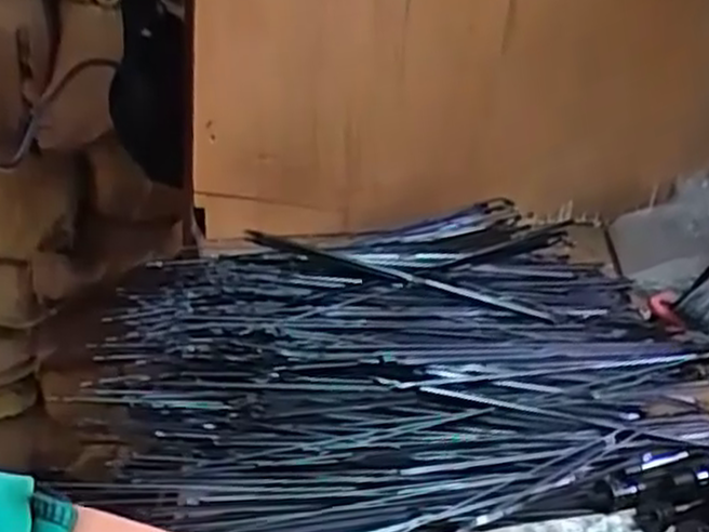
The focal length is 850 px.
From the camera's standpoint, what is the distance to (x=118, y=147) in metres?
1.124

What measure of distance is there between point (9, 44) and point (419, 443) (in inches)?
30.23

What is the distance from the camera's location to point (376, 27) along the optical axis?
66.8 cm

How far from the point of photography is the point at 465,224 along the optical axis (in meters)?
0.710

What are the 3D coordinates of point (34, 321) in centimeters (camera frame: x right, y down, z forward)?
(-47.3, 8.3, 124.5)

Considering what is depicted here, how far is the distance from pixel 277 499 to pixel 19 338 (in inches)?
37.38

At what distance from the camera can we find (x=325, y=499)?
1.624ft

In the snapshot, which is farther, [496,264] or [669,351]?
[496,264]

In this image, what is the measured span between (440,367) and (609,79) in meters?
0.382

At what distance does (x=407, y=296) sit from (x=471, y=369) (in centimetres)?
7.9

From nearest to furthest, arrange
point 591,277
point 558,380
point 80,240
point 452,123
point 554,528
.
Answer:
point 554,528
point 558,380
point 591,277
point 452,123
point 80,240

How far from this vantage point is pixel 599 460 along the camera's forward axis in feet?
1.701

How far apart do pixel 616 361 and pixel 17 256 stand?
2.931 ft

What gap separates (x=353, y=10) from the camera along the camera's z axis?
2.159 ft

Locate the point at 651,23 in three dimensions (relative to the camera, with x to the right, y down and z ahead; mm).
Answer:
(260, -212, 742)

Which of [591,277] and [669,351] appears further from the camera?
[591,277]

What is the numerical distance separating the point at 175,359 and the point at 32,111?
0.632m

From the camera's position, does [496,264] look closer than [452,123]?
Yes

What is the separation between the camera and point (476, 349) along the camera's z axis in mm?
556

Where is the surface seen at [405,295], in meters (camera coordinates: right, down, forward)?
(0.036, 0.021, 0.594)

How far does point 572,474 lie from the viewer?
0.513m

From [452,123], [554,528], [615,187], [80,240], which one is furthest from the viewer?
[80,240]

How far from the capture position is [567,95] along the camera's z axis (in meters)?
0.779
